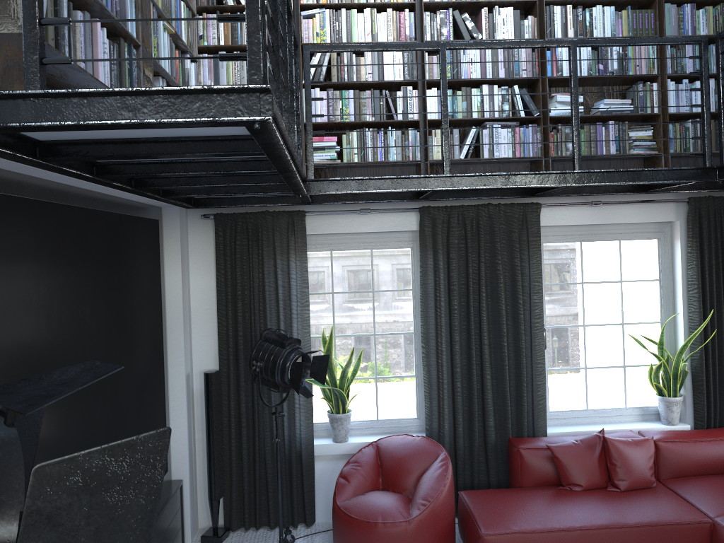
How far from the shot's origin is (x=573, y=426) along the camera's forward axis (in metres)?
4.97

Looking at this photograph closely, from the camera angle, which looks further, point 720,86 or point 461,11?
point 461,11

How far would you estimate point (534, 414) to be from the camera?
4.75 m

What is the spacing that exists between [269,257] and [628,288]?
289 centimetres

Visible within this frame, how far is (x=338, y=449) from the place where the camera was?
15.6ft

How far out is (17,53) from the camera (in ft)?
5.54

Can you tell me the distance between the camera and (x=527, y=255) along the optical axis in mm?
4799

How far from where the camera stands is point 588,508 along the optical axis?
13.1 feet

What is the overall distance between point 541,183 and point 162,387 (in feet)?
9.49

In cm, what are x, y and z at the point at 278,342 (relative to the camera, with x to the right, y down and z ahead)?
(-53, 62, 401)

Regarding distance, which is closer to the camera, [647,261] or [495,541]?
[495,541]

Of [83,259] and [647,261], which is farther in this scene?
[647,261]

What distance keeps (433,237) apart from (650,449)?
214 centimetres

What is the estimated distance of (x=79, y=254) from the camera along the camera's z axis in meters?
3.00

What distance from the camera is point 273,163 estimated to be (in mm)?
2455

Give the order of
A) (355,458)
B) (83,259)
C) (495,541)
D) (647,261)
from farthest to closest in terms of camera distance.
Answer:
(647,261) > (355,458) > (495,541) > (83,259)

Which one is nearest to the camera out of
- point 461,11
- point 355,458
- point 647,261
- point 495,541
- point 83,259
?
point 83,259

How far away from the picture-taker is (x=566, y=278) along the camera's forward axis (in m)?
5.04

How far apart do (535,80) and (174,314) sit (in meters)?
3.16

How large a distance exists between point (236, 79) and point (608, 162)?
9.56 feet

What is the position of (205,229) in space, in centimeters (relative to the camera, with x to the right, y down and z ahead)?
(-119, -13, 477)

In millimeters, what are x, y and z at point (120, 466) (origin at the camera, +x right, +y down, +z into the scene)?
(-221, 202, 575)

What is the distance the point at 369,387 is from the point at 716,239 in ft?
9.62
